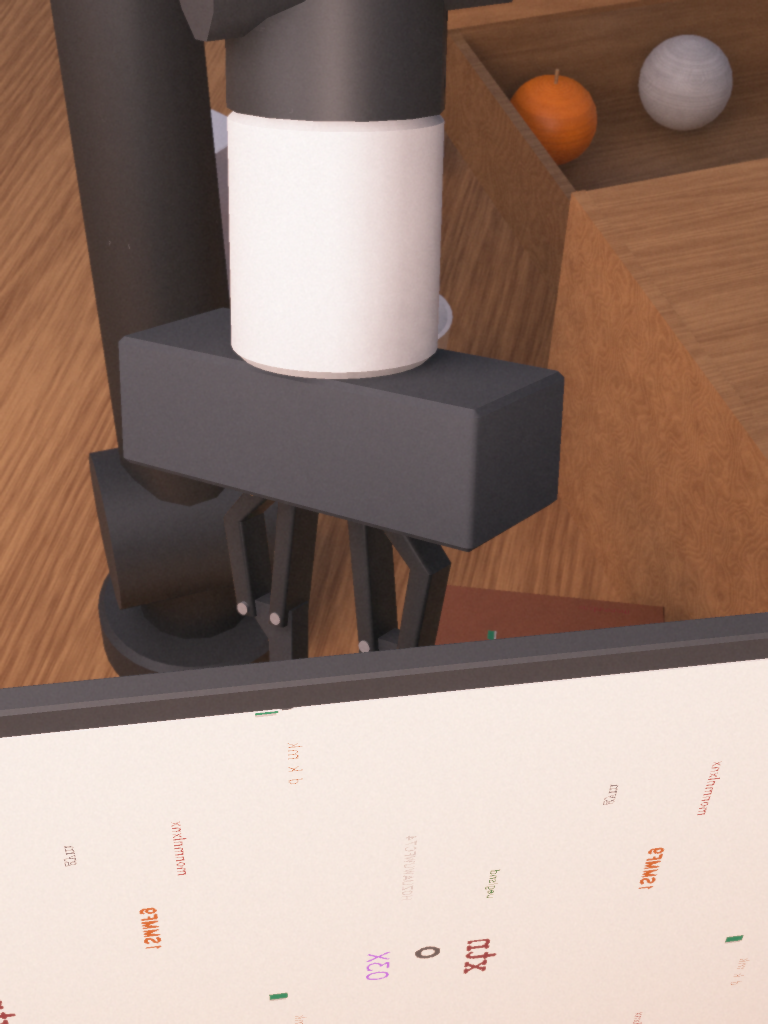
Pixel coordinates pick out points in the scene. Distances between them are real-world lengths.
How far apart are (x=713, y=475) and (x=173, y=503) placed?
28.7cm

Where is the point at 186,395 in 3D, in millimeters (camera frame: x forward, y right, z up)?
(529, -66, 39)

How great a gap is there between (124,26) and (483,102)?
41.8 centimetres

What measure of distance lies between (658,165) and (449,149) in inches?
10.27

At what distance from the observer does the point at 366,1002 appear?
1.578 feet

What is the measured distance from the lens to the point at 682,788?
1.378 feet

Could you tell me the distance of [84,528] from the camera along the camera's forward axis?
40.09 inches

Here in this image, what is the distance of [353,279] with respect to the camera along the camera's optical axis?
48.2 centimetres

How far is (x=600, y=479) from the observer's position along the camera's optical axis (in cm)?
97.7

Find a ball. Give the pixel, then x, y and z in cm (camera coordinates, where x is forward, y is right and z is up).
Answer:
(685, 82), at (110.7, 21.2, 30.2)

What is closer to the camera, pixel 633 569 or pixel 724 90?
pixel 633 569

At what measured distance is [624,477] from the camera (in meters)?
0.941

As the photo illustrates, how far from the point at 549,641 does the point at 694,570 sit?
0.521 metres

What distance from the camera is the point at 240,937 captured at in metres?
0.441

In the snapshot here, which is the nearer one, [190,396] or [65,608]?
[190,396]

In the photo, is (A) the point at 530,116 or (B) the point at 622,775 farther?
(A) the point at 530,116

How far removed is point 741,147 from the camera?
3.751 feet

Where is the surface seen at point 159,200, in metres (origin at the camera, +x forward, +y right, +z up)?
(0.744, -0.106, 0.147)
